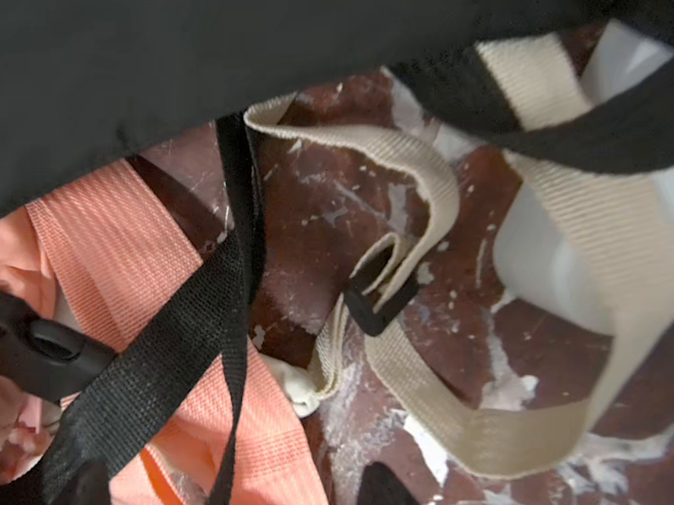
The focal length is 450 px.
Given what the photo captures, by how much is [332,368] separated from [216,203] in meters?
0.073

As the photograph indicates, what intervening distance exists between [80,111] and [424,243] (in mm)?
123

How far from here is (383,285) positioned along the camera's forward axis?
6.32 inches

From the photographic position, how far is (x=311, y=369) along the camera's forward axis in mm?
183

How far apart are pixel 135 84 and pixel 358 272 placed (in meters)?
0.095

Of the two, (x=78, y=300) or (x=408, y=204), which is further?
(x=408, y=204)

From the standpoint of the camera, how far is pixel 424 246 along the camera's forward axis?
16.3 cm

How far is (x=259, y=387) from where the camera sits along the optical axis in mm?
157

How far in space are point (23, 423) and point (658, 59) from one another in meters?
0.218

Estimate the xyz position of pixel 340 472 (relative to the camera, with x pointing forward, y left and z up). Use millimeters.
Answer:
(192, 1, -82)

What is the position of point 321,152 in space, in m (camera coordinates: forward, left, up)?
(0.176, 0.007, 0.036)

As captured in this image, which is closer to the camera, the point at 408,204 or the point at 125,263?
the point at 125,263

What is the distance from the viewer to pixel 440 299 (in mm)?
185

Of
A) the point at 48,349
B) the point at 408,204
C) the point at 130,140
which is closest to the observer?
the point at 48,349

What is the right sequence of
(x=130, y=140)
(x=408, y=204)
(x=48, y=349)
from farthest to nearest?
(x=408, y=204), (x=130, y=140), (x=48, y=349)

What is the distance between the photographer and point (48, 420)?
5.92 inches

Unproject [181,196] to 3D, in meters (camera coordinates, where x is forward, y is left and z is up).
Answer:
(0.176, 0.064, 0.021)

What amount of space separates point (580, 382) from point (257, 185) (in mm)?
133

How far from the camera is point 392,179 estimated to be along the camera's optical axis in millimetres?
178

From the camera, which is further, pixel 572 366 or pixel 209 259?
pixel 572 366

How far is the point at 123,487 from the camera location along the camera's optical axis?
0.454 feet

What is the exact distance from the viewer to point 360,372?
0.188 metres

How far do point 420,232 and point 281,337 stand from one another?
0.215 ft
